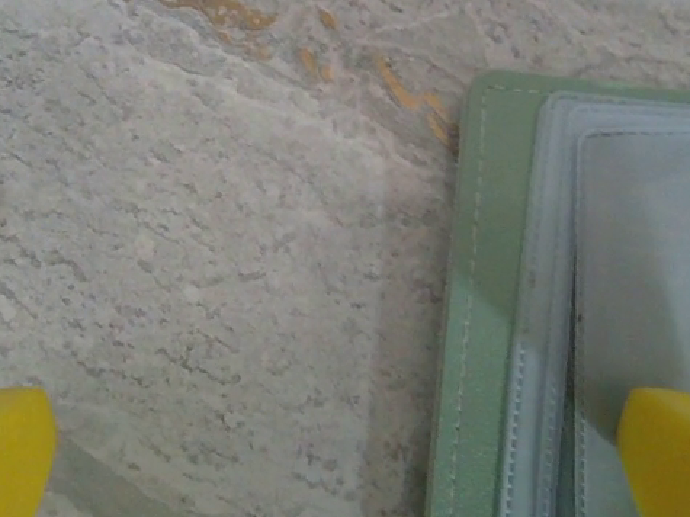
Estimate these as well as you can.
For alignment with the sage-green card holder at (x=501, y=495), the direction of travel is right.
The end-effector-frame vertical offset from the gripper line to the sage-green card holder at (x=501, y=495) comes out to 17 mm down.
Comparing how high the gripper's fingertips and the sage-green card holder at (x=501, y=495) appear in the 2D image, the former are higher.
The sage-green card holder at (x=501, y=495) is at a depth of 100 mm.
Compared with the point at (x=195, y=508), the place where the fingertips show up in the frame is higher.
